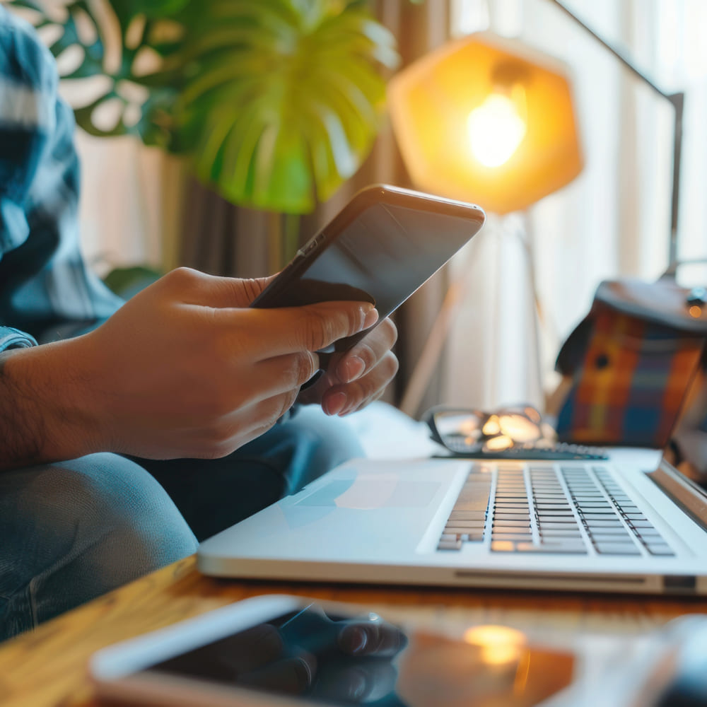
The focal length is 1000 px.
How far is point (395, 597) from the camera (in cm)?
40.5
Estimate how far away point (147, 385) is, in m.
0.473
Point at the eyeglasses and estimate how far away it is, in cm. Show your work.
Pixel: (489, 429)
Edges: (424, 421), (554, 433)
Apparent size = √((554 − 424)² + (433 − 421)²) = 131 px
Physical size ≈ 11.3 cm
Depth = focal length × physical size / apparent size = 1000 × 11.3 / 131 = 86.3 cm
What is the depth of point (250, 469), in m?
0.666
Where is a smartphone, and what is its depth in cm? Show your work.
Pixel: (376, 252)
Edges: (251, 305), (476, 206)
Apparent size = √((476 − 251)² + (305 − 206)²) = 246 px
Physical size ≈ 12.0 cm
Depth = focal length × physical size / apparent size = 1000 × 12.0 / 246 = 48.8 cm
